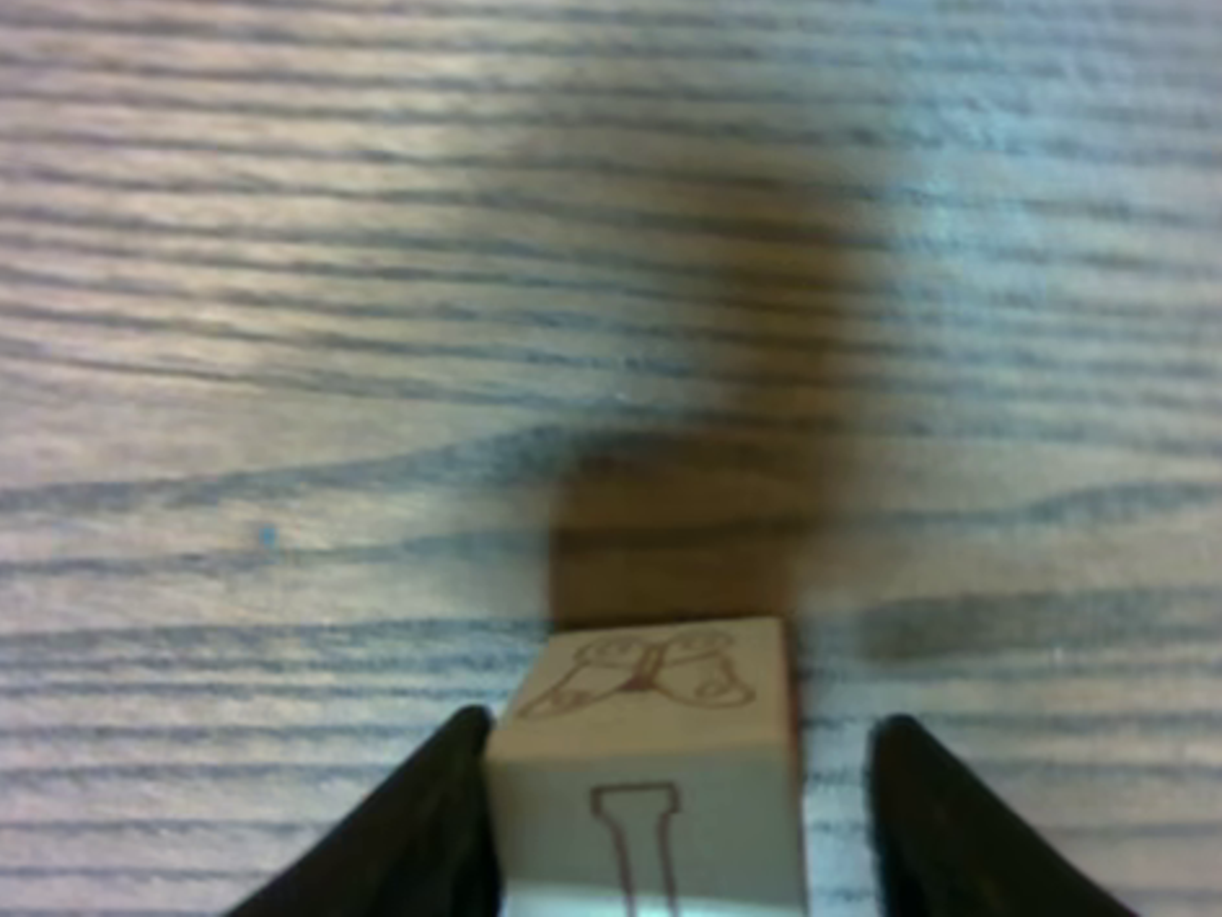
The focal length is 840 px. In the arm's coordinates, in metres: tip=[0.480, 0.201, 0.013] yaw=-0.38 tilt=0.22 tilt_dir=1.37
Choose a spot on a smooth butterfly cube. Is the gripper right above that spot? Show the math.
Smooth butterfly cube: pixel (643, 773)
Spot straight below the gripper: (705, 755)
Error right in the picture ≈ -0.005 m
Error up in the picture ≈ 0.008 m (measured parallel to the ground, though from here the point appears below the landing spot)
Picture right, in the arm's axes = (cos(yaw), sin(yaw)) = (cos(-0.38), sin(-0.38)) = (0.929, -0.371)
Picture up, in the arm's axes = (-sin(yaw), cos(yaw)) = (0.371, 0.929)
Move = error right × picture right + error up × picture up = -0.005 × (0.929, -0.371) + 0.008 × (0.371, 0.929) = (-0.002, 0.009) m
Target = tip + move = (0.480, 0.201) + (-0.002, 0.009) = (0.478, 0.210) m
Length of the move = √((-0.002)² + 0.009²) = 0.009 m
Lined up (within 0.02 m)? 0.009 < 0.02, so yes
